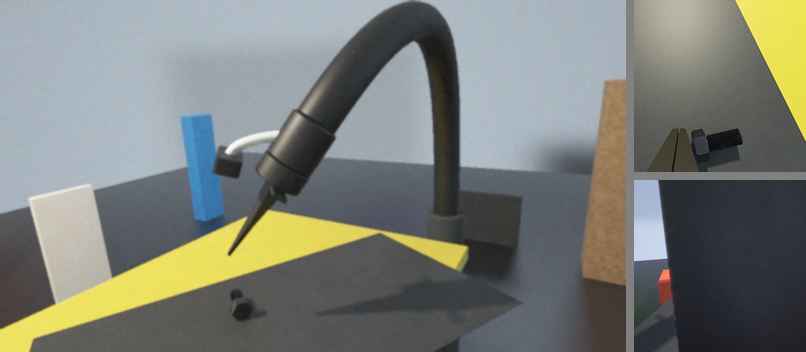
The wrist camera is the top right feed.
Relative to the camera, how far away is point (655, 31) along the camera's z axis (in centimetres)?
26.7

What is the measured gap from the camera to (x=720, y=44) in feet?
0.927

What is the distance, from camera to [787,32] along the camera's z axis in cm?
31.5

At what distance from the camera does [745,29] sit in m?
0.300

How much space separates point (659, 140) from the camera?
22.2 cm

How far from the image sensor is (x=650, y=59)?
25.1 cm

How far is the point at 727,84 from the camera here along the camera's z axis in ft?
0.867
